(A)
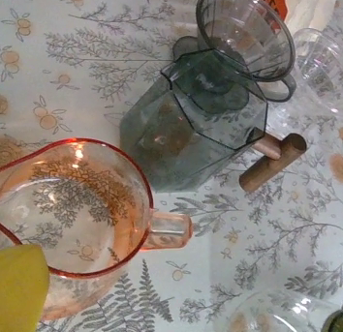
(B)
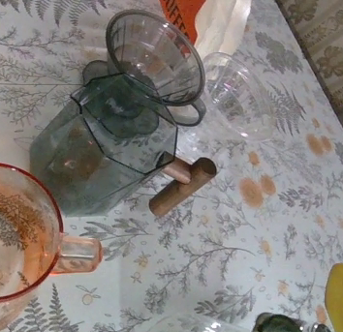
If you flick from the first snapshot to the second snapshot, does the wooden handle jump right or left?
left
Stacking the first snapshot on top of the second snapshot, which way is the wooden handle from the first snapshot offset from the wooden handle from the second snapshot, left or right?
right
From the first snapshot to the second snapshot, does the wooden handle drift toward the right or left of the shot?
left
